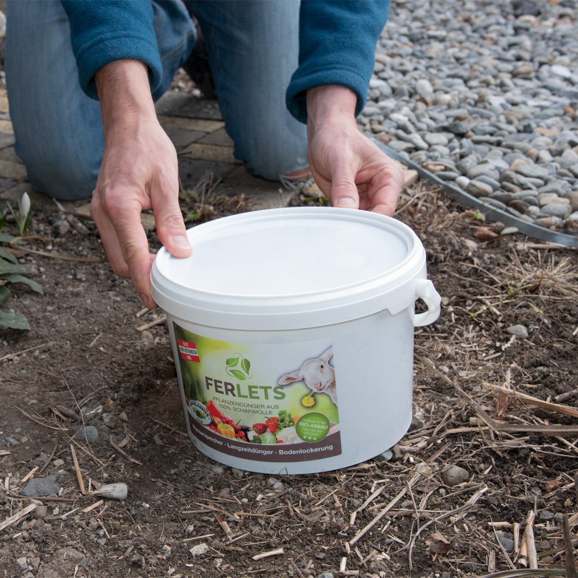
- Along the viewing direction, how far away is the bucket lid, in cm? No need to be exact.
- 80 centimetres.
- Report the depth value at the white plastic bucket seen at [296, 336]. Use cm. No need to be exact.
- 75 centimetres.
- How far away from the viewer does the spot at pixel [334, 273] sit, in cm? No need to be exact.
- 79 centimetres.
- I'd like to know how much farther the spot at pixel [325, 46] is than the spot at pixel [63, 416] from where the camera is. Use cm. No need to be exact.
- 17 centimetres.
